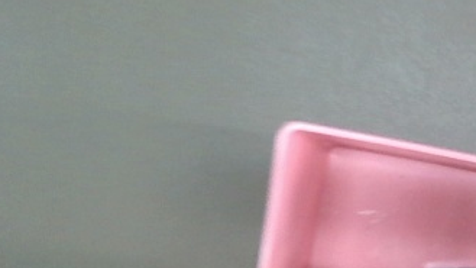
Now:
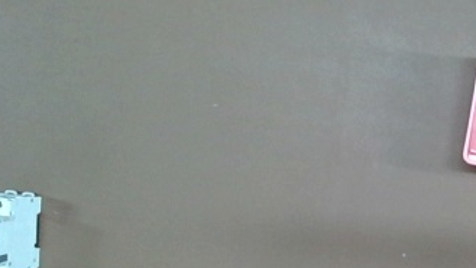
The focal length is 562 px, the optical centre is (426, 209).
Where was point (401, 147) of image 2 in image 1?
out of view
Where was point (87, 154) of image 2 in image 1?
out of view
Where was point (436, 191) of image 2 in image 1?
out of view
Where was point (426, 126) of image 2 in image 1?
[231, 257]
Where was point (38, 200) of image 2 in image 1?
out of view
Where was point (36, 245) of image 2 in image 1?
out of view
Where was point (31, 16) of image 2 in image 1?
out of view
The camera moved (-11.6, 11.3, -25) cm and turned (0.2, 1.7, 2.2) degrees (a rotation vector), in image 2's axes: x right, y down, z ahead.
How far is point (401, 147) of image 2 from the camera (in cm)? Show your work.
Same point in image 1: out of view, so can't triangulate
Depth by eye ~ 55.7 cm
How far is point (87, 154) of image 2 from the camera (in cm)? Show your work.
Same point in image 1: out of view, so can't triangulate
Depth by eye ~ 55.3 cm
